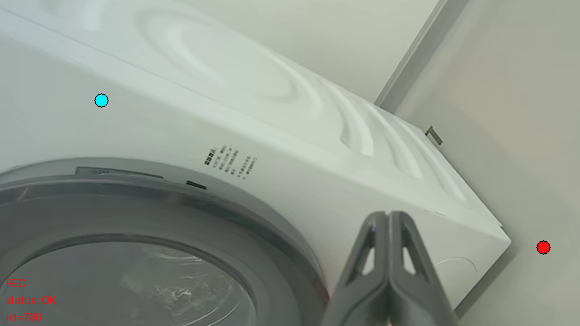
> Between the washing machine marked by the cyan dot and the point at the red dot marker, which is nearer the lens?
The washing machine marked by the cyan dot
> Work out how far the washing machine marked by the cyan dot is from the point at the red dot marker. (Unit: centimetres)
57 cm
